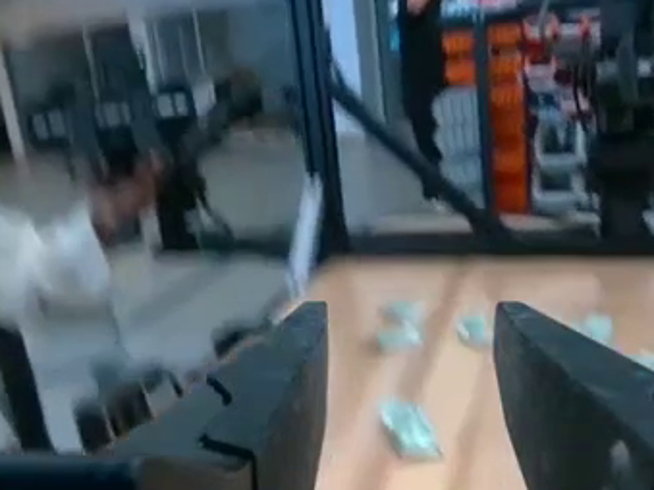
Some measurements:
**Question:** What's the range from the camera to the point at (494, 136) in cm? Number only.
**Answer:** 261.3

**Question:** Range to the point at (137, 14) in cm? Number only.
**Answer:** 397.3

**Question:** Is the point at (348, 394) more than 64 centimetres from where the picture was taken?
**Answer:** No

**Question:** From where the camera is, is the point at (319, 70) the more distant one compared to the point at (517, 47)?
**Answer:** No

